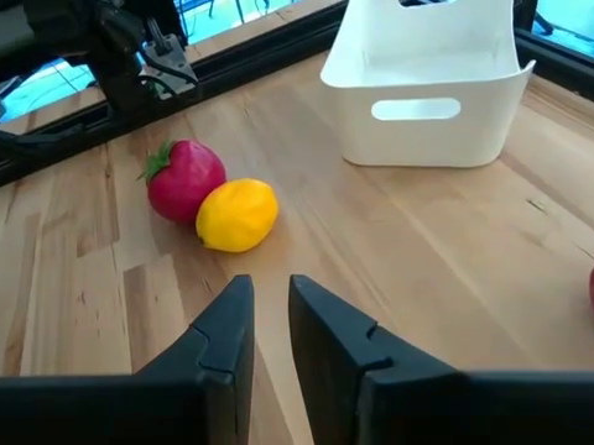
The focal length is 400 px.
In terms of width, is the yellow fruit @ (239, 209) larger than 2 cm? Yes.
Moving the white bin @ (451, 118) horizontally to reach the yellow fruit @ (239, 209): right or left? left
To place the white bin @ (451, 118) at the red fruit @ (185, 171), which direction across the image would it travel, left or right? left
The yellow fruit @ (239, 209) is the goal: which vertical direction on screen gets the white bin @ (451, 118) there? down
